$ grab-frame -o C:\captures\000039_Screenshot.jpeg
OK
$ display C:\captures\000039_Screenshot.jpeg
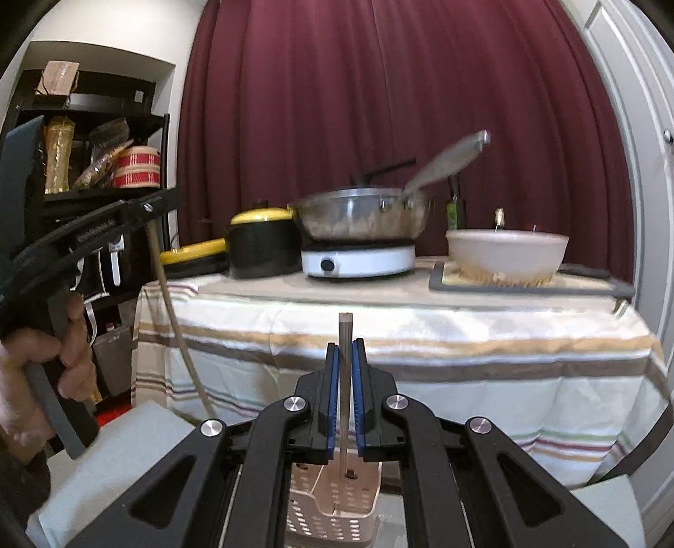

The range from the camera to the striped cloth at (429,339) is 33.5 cm.
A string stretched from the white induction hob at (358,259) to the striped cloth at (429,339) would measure 20.8 cm.
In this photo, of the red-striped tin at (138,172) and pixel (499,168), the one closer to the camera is pixel (499,168).
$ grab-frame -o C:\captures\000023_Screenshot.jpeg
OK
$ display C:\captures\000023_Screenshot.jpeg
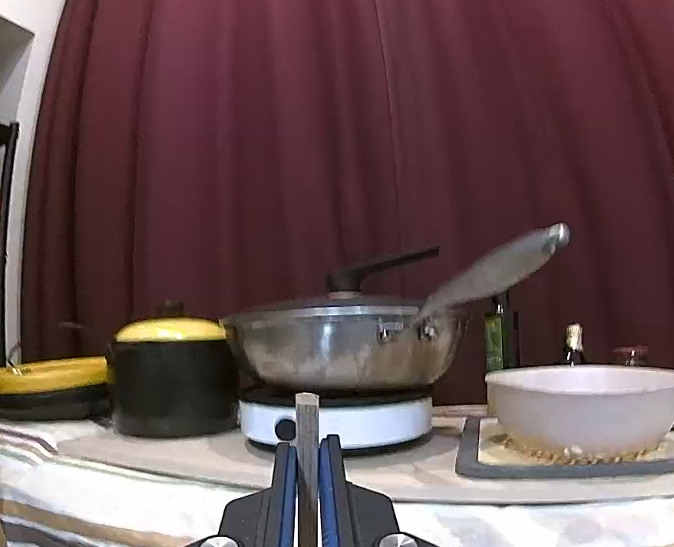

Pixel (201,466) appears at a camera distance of 49.4 cm.
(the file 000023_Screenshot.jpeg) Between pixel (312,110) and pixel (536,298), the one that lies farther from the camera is pixel (312,110).
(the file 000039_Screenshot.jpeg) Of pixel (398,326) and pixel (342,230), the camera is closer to pixel (398,326).
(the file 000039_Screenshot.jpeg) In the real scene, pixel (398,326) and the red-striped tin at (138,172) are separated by 108.5 cm, point to point.
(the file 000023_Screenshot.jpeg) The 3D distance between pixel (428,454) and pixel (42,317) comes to 102.4 cm.
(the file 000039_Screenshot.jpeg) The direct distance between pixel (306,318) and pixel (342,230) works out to 16.9 cm.
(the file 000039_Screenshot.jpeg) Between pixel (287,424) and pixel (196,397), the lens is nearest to pixel (287,424).
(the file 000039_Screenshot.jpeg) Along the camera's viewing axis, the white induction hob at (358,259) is 48.7 cm out.
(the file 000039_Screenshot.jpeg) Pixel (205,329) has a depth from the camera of 50.2 cm.
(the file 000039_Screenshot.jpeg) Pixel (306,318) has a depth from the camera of 43.9 cm.
